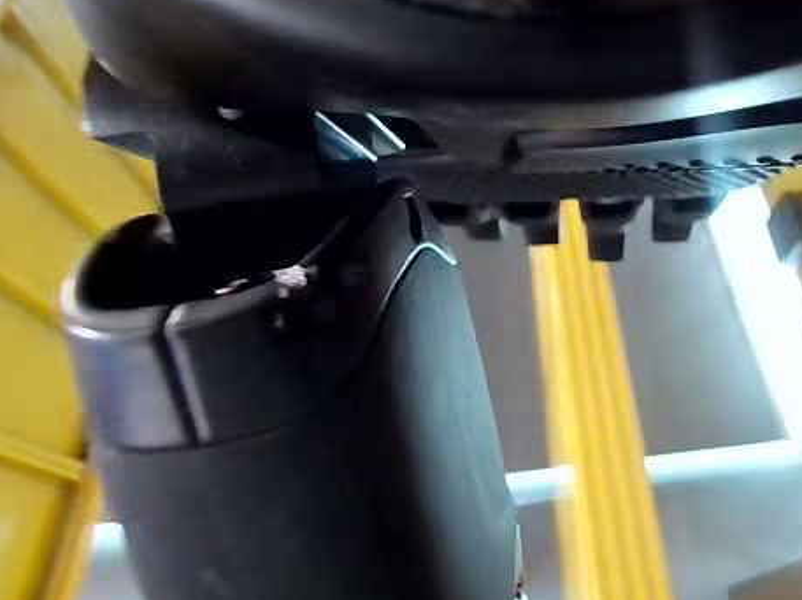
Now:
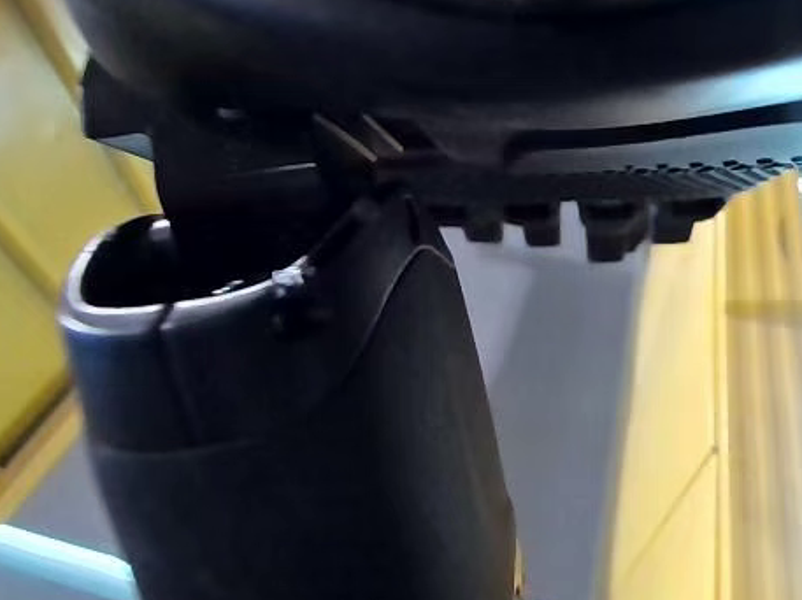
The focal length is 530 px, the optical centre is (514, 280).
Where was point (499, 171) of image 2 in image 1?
on the gripper
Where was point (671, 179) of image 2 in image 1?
on the gripper
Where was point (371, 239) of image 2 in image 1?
on the gripper
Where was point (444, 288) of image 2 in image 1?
on the gripper
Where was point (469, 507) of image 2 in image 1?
on the gripper
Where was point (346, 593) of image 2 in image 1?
on the gripper
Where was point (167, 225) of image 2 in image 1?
on the gripper
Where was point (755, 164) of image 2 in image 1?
on the gripper
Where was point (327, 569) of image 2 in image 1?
on the gripper
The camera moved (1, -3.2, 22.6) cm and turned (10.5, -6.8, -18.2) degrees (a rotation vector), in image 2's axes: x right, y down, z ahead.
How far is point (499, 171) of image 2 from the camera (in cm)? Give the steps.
Match in image 1: it moves with the camera, so can't triangulate
Depth by eye ≈ 7.3 cm
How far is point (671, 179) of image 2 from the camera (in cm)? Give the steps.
Match in image 1: it moves with the camera, so can't triangulate
Depth by eye ≈ 7.8 cm
